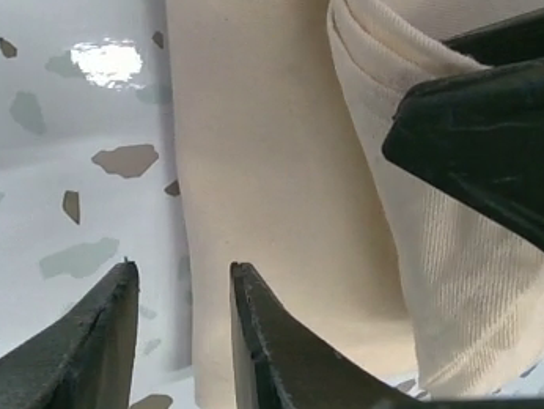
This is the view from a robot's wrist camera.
Give me the range from the camera to the spot at pixel (406, 8). Give it in inches. -> 6.2 inches.
Give me the range from the camera to the spot at pixel (161, 18). Give it in inches. -> 6.7 inches.
Give me the range from the camera to the spot at pixel (503, 76). Give it in inches. -> 3.9 inches.
Give me the range from the camera to the spot at pixel (238, 139). Give it in inches. -> 7.2 inches.
Give me the range from the camera to the spot at pixel (285, 147). Give it in inches. -> 7.4 inches.
